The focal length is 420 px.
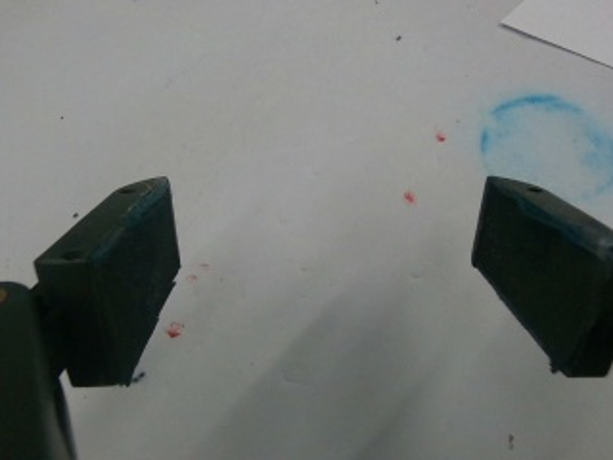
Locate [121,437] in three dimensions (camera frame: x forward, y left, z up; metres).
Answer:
(0.123, 0.055, -0.062)

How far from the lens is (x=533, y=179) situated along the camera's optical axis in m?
0.142

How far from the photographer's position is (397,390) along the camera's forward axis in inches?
4.60

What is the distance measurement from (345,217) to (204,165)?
65 millimetres

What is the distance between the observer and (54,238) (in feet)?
0.540

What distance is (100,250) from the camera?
0.072 metres

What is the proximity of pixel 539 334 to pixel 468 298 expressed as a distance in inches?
1.65

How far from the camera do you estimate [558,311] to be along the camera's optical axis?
0.079 m

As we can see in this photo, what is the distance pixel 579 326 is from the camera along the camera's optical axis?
0.074m

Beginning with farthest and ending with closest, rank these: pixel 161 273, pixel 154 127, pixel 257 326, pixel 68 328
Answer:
pixel 154 127 → pixel 257 326 → pixel 161 273 → pixel 68 328

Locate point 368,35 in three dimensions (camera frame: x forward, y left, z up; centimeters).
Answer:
(19.2, -2.9, 9.0)

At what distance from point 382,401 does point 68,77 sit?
22.1cm

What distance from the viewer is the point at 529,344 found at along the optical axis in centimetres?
11.7

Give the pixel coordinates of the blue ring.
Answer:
(552, 144)

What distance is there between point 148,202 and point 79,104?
0.150m

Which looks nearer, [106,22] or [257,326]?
[257,326]

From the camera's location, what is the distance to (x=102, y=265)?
0.071 meters

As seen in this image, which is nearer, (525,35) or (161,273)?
(161,273)
